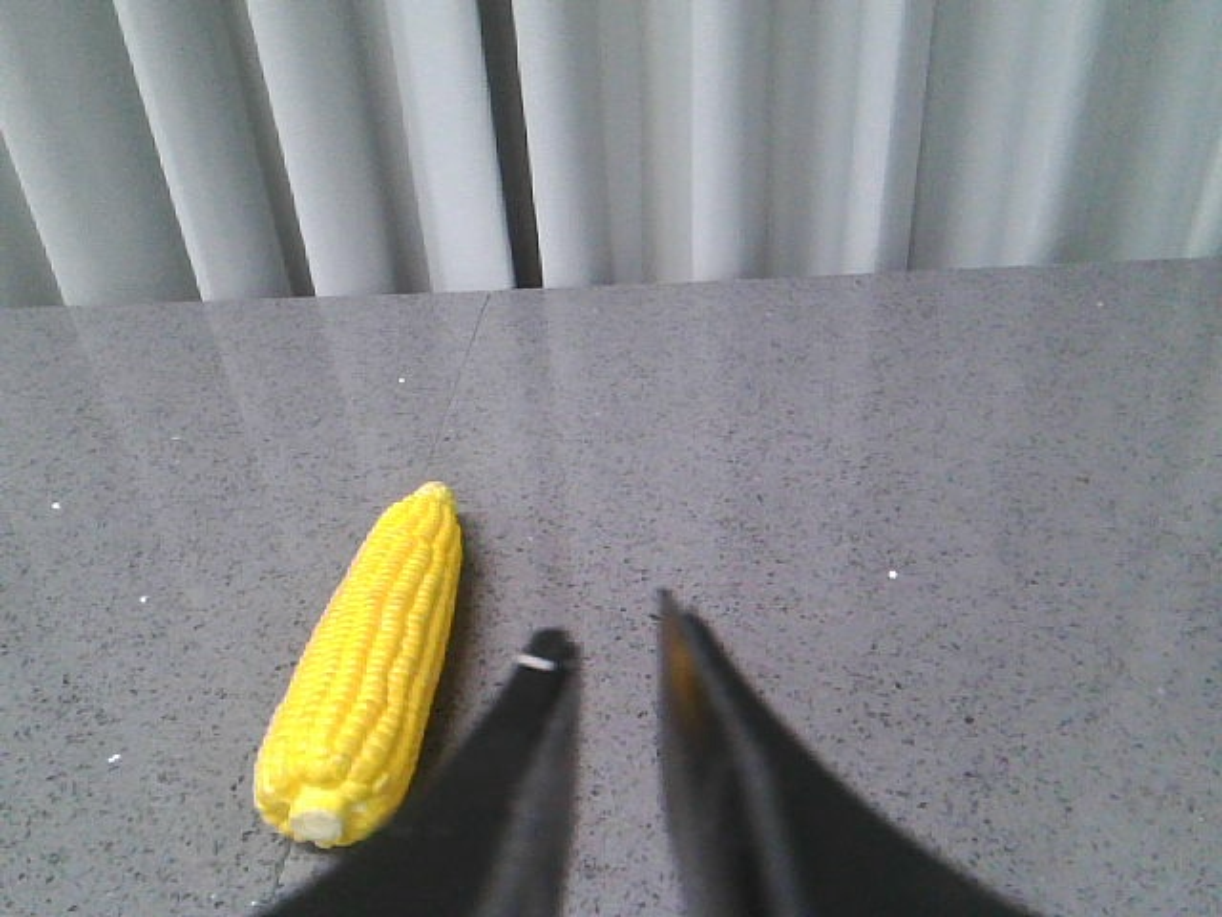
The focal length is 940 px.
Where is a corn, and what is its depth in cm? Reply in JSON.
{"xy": [340, 744], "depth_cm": 29.7}
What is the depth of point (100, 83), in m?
0.66
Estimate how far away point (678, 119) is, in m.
0.65
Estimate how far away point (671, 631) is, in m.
0.11
